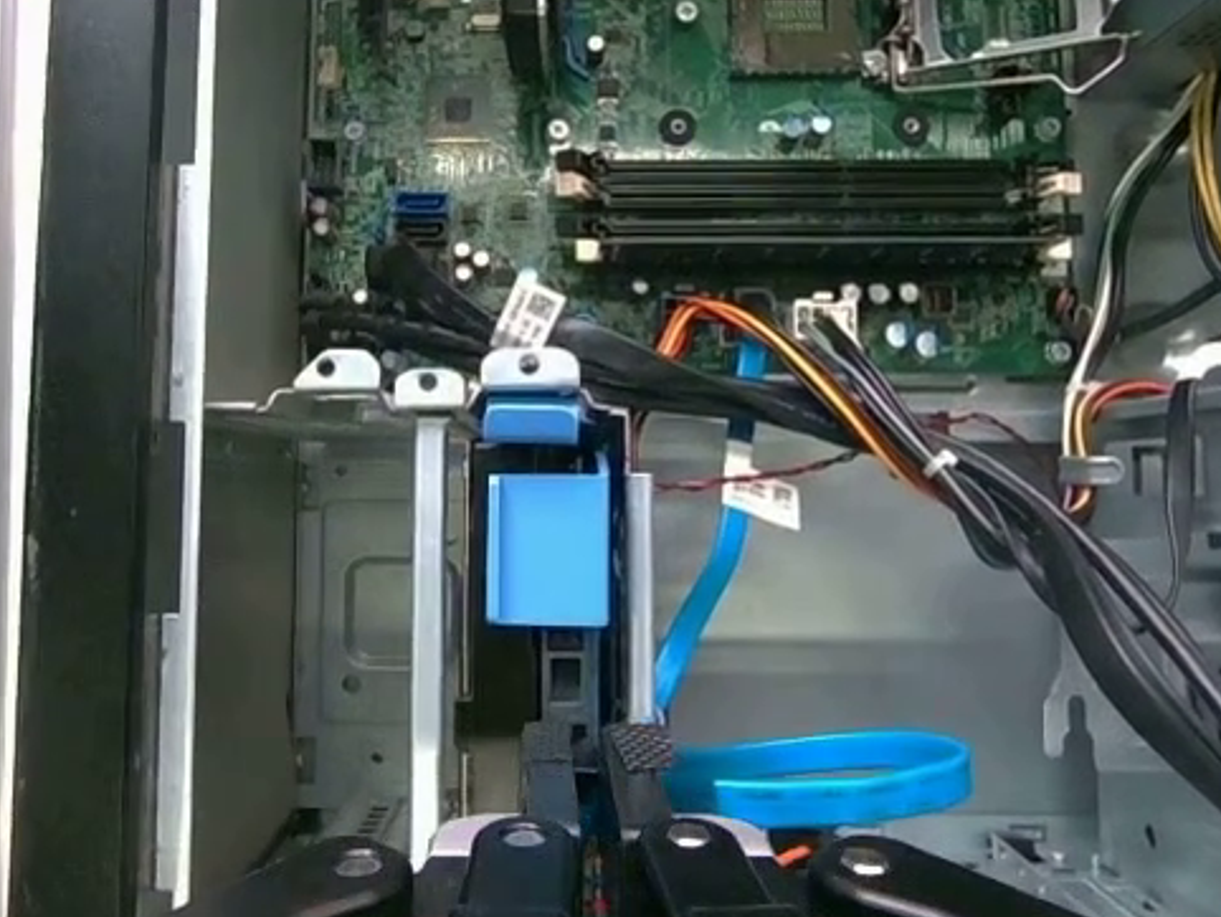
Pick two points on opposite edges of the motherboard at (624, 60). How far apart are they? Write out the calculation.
Physical span: about 23.0 cm
Endpoints: (315, 53), (1039, 71)
Span in pixels = sqrt((1039 - 315)^2 + (71 - 53)^2) = 724 px
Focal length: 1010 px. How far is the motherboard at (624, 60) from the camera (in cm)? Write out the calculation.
Depth = focal length * physical span / span in pixels = 1010 * 23.0 / 724 = 32.1 cm
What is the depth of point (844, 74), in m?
0.32
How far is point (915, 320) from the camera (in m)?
0.31
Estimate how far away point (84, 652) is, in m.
0.16
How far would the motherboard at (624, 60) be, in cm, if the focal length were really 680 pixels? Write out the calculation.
Depth = focal length * physical span / span in pixels = 680 * 23.0 / 724 = 21.6 cm
